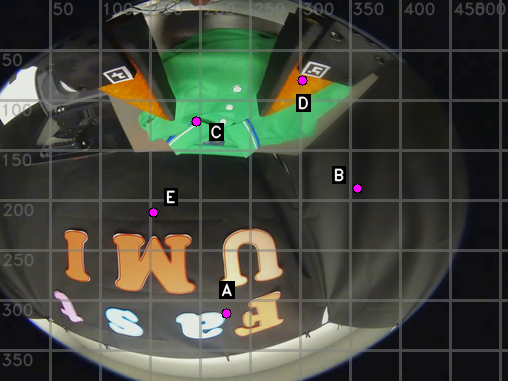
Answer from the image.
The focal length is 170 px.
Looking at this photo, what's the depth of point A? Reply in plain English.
It's about 669 mm away.
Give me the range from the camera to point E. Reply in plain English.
Somewhere near 717 mm.
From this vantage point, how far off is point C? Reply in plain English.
About 223 mm from the camera.
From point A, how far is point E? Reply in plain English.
Somewhere around 714 mm.
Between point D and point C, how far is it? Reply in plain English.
I'd say 184 mm.
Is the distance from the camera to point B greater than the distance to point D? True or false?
true
